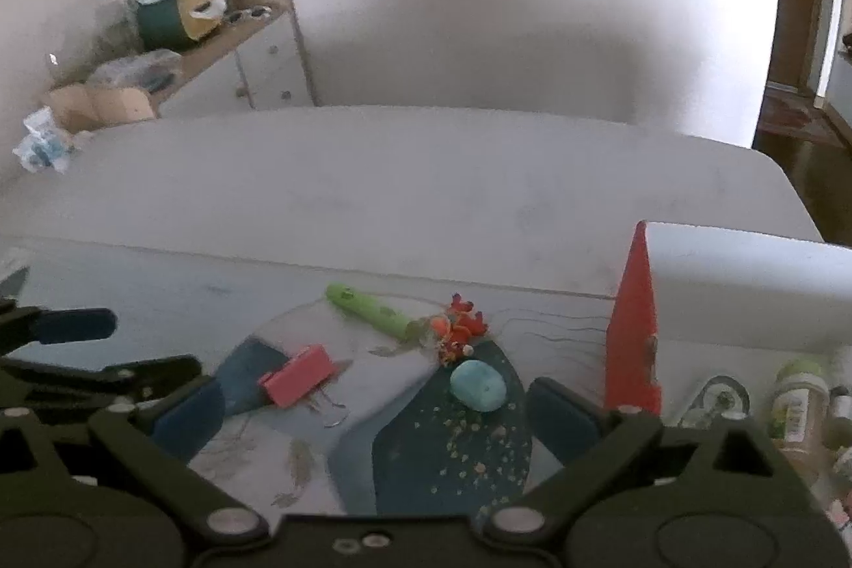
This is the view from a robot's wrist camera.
Wider than 2 centimetres? I mean the teal stone. Reply YES or NO.
Answer: YES
